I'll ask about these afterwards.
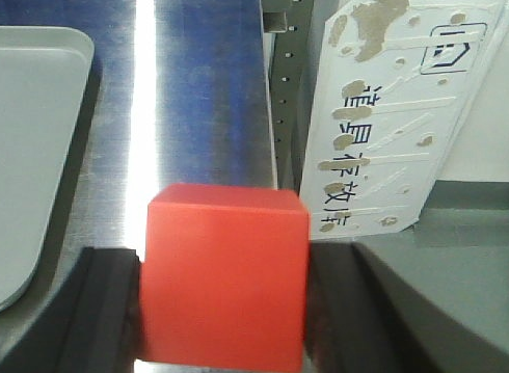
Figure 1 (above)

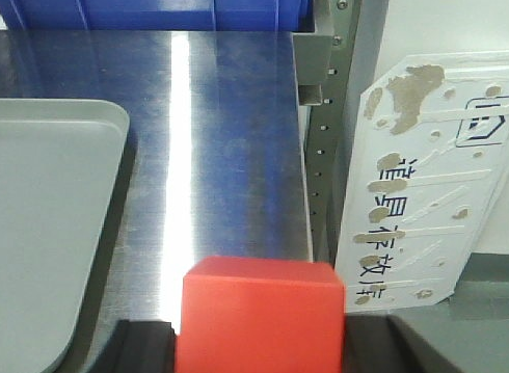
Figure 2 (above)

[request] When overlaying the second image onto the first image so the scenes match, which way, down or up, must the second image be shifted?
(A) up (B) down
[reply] (A)
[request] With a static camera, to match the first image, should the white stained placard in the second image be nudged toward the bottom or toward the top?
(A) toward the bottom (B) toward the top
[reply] (B)
